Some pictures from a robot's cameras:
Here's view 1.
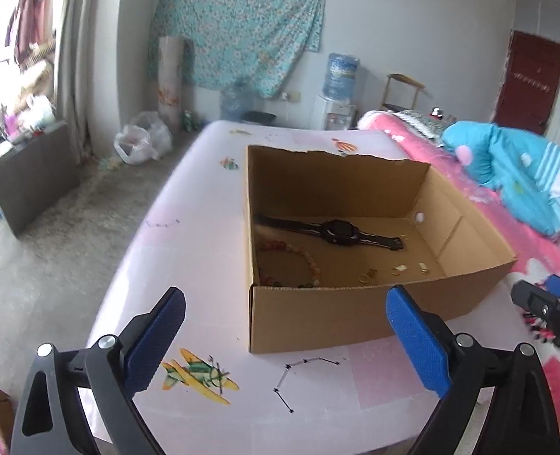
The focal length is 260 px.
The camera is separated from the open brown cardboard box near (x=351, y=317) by 7.4 inches.
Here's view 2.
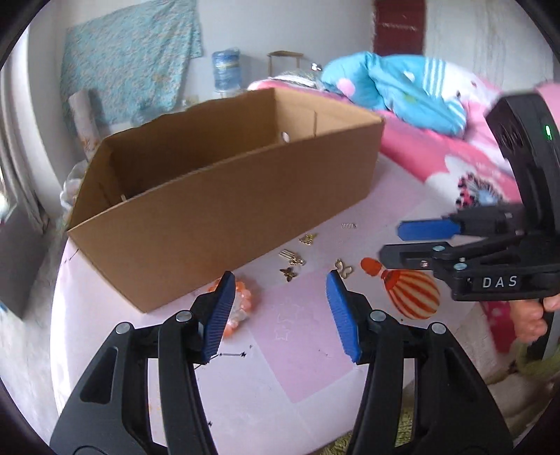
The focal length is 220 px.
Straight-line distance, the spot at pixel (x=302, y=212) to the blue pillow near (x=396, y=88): 20.0 inches.
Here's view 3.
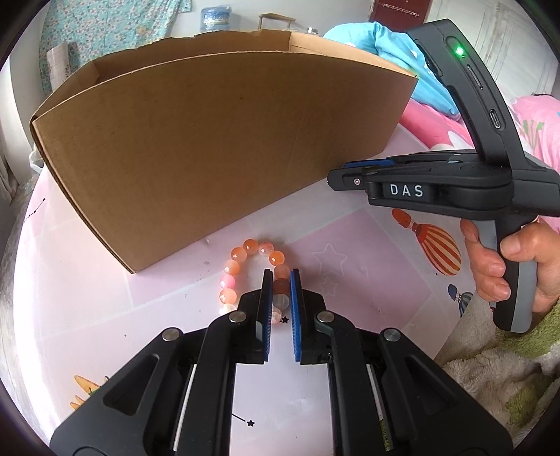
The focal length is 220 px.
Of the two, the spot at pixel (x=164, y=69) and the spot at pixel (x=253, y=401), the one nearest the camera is the spot at pixel (x=164, y=69).
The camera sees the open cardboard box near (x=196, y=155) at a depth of 3.5 inches.
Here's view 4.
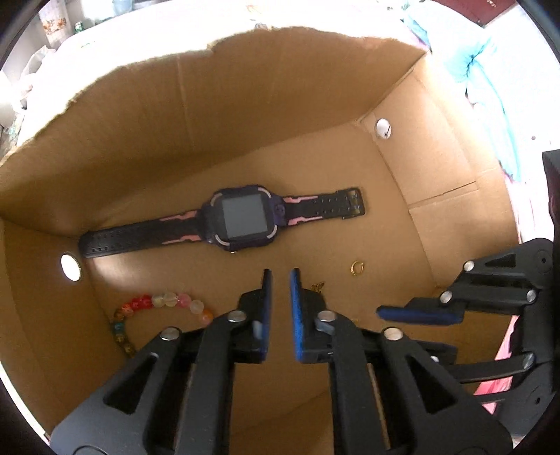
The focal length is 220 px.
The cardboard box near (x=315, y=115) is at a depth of 5.8 inches.
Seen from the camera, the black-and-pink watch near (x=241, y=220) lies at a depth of 5.3 inches.
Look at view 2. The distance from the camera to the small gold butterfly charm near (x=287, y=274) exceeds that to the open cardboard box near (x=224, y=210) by 2.0 inches.
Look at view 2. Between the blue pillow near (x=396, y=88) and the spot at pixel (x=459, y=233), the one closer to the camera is the spot at pixel (x=459, y=233).
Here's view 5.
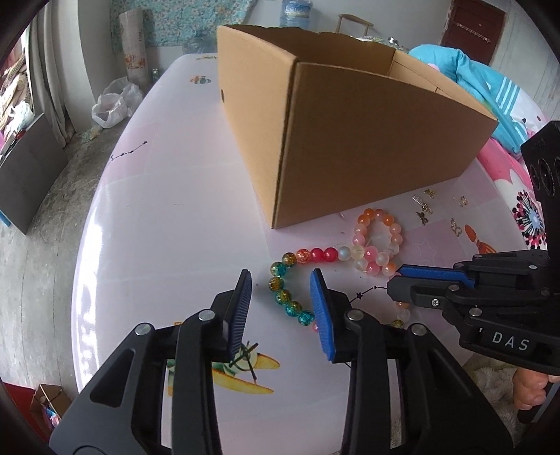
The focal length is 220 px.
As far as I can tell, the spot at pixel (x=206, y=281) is 5.0 inches from the camera.
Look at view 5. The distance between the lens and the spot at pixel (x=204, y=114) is 9.1 inches.
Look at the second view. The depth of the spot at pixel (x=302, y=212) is 8.0 inches.
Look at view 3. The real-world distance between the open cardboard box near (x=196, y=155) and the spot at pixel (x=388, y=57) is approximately 25.6 inches.
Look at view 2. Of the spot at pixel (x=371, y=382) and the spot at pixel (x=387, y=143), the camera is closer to the spot at pixel (x=371, y=382).
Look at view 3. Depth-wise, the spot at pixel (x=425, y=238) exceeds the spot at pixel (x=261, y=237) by 0.9 inches.
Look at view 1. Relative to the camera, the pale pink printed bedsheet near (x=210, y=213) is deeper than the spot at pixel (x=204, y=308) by 4.8 inches.
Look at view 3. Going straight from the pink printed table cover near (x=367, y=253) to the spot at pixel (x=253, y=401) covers 5.1 inches.
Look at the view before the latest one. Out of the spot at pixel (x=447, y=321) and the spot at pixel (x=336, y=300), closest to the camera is the spot at pixel (x=447, y=321).
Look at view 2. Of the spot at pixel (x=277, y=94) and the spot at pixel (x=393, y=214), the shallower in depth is the spot at pixel (x=393, y=214).
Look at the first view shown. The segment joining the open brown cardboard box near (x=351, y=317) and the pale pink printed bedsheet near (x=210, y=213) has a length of 10.4 inches.
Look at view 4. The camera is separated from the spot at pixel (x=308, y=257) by 6.2 inches.
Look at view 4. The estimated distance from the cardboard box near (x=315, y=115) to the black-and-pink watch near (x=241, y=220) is 3.8 inches.
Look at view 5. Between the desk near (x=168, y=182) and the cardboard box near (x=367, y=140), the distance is 6.3 inches.
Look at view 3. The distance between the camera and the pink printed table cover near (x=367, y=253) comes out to 6.1 inches.
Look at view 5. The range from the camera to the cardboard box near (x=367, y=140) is 4.1 inches.
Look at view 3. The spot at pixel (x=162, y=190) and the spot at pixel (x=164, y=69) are 2.2 inches apart.
